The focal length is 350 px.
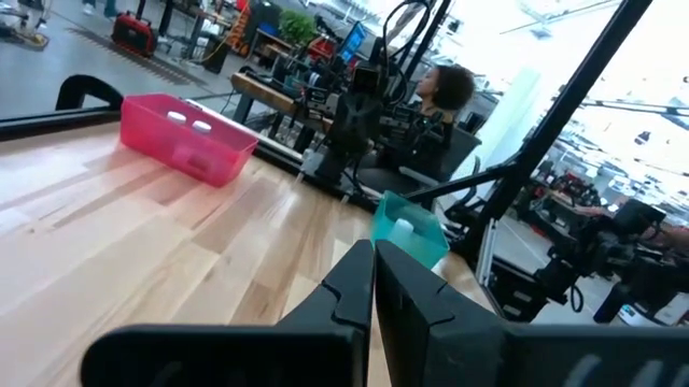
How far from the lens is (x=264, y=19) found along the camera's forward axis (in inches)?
184.93

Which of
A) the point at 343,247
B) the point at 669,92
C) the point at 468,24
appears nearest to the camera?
the point at 343,247

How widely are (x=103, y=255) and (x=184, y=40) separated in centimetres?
569.2

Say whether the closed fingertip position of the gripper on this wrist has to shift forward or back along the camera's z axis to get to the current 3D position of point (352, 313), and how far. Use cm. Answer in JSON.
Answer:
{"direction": "back", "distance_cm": 4.7}

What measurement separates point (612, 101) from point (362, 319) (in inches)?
211.63

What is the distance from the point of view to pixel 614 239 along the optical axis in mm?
768

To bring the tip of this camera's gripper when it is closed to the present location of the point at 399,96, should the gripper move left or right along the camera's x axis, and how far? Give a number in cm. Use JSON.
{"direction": "right", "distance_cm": 8.7}

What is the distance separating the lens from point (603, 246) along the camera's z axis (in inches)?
30.29

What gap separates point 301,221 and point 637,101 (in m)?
5.098

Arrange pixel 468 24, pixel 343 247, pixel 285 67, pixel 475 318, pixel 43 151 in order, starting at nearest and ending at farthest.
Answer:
pixel 475 318
pixel 43 151
pixel 343 247
pixel 285 67
pixel 468 24

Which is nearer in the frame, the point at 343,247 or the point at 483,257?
the point at 343,247

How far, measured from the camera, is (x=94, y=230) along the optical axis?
34.1 cm

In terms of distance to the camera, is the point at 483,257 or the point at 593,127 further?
the point at 593,127

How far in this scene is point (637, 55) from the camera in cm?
388.4

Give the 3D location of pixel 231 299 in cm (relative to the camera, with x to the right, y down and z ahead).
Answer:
(-11.5, 10.4, 34.9)

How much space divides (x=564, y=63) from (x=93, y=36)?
236.76 inches

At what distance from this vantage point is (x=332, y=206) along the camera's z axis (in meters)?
0.705

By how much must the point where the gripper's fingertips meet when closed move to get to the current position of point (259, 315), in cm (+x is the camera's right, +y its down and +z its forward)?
(-9.7, 10.1, 23.8)

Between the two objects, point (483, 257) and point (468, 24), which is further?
point (468, 24)

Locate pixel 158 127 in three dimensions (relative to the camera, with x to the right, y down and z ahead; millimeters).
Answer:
(-275, -101, 506)

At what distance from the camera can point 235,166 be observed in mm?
529

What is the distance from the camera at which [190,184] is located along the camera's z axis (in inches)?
20.19

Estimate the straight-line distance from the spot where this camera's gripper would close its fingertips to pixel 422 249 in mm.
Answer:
501

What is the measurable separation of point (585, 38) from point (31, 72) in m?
5.662

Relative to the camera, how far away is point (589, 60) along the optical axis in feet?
2.192

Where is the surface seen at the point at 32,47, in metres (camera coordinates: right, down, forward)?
(-2.863, -1.355, 3.148)

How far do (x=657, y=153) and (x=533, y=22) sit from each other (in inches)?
84.96
